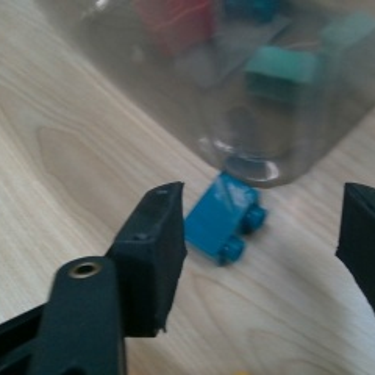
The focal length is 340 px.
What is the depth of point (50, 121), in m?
0.19
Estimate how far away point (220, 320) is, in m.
0.13
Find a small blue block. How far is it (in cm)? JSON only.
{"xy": [224, 222], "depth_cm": 13.0}
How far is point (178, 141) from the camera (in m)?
0.17
